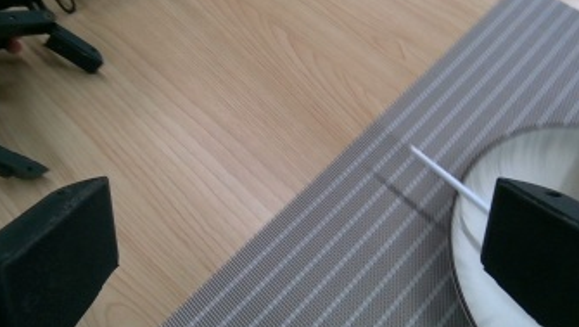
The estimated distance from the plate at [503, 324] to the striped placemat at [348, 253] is nine centimetres.
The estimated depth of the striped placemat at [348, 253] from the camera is twenty-four centimetres.
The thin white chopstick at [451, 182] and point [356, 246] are seven centimetres apart.
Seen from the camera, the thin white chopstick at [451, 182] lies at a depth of twenty-three centimetres.
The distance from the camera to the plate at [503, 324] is twenty-two centimetres.
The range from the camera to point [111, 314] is twenty-one centimetres.
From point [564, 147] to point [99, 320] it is thirty-one centimetres.
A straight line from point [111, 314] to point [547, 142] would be twenty-nine centimetres long.
